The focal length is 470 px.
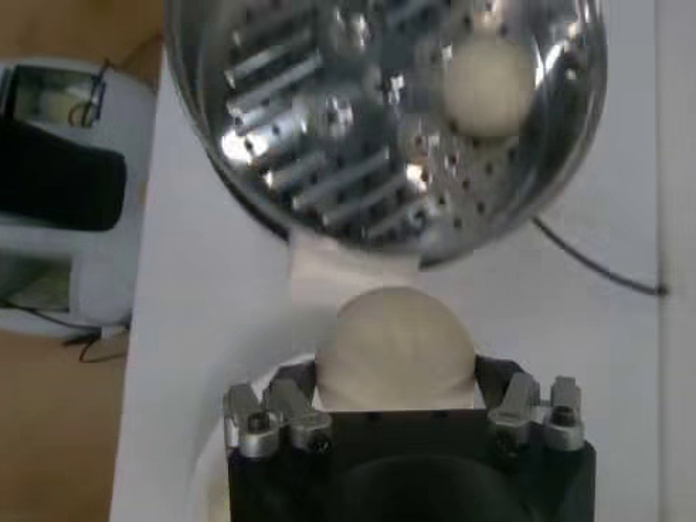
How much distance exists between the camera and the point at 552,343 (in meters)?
0.515

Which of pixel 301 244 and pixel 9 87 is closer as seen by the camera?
pixel 301 244

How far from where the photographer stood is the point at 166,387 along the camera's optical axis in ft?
1.588

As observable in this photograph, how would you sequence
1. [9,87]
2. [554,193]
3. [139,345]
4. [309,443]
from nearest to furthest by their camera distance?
[309,443], [554,193], [139,345], [9,87]

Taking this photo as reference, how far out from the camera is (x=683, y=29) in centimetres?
55.6

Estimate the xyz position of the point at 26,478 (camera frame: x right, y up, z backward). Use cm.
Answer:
(-77.8, -52.8, -118.0)

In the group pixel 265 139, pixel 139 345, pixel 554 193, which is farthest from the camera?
pixel 139 345

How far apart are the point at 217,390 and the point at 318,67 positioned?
0.326 meters

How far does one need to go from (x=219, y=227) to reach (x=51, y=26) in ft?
3.906

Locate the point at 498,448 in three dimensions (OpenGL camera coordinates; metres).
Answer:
(0.048, -0.060, -0.145)

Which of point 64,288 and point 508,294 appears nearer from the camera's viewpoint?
point 508,294

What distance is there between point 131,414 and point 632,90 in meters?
0.685

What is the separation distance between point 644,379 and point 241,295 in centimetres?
46.9

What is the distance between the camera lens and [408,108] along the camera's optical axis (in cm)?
38.0

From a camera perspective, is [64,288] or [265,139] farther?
[64,288]

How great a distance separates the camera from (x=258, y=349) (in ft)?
1.623

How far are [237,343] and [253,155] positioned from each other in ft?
0.705

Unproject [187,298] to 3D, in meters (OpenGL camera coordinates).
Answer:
(-0.164, -0.039, -0.496)

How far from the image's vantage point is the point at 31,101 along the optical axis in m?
1.082

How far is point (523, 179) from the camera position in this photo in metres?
0.372

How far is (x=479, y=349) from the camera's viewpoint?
510 mm

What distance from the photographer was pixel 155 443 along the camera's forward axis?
47.6 centimetres

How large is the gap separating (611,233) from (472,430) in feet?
1.558
